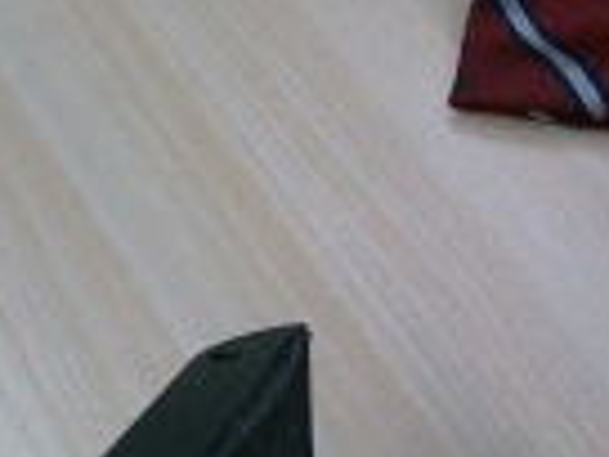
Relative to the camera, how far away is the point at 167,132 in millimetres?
203

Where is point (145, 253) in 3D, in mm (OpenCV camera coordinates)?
(-28, 5, 189)

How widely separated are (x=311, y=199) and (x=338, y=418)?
44mm

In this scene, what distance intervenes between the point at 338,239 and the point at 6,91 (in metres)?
0.078

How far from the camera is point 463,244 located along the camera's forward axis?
0.178 meters

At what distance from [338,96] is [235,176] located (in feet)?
0.086

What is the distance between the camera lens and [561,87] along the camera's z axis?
0.183 m

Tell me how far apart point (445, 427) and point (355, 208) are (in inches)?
1.84

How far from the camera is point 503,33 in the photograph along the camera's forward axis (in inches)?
7.54

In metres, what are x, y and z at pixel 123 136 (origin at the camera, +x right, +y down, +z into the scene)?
(-0.034, -0.017, 0.204)

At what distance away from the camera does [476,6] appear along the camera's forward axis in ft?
0.636

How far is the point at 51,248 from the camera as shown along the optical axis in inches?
7.63

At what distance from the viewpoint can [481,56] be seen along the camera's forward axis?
0.626 ft

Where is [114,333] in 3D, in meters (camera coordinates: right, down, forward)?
(-0.033, 0.019, 0.182)

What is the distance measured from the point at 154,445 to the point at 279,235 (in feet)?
0.360

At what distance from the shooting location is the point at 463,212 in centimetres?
18.1

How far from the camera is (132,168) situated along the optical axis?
200mm
